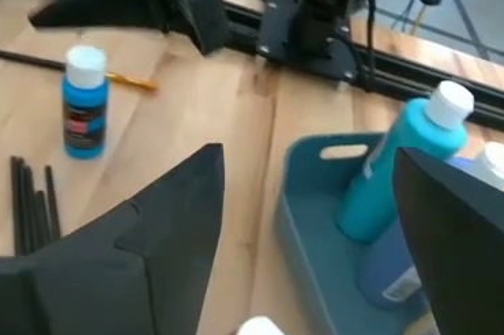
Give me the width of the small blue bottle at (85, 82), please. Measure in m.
Somewhere near 0.030 m.
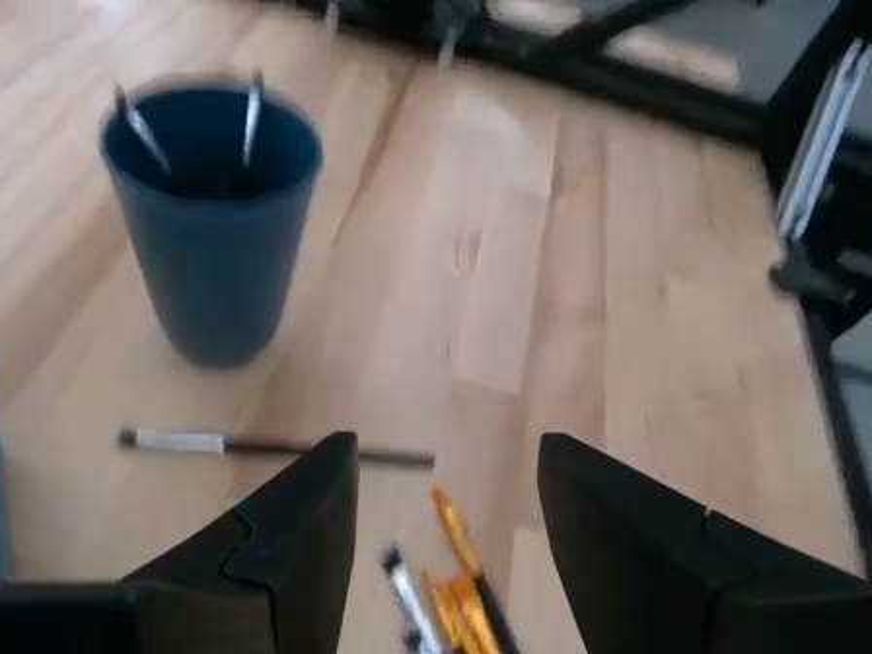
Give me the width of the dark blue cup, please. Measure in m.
Somewhere near 0.080 m.
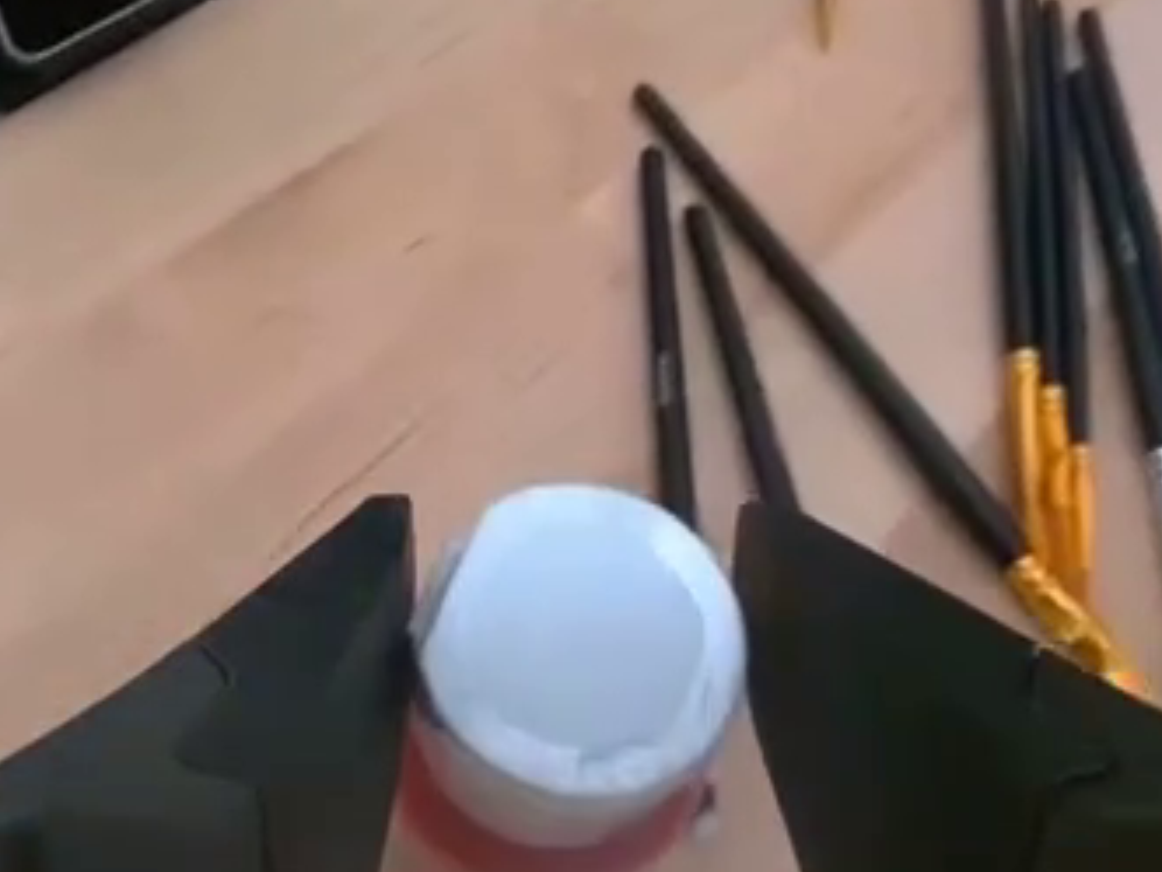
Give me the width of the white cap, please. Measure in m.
Somewhere near 0.026 m.
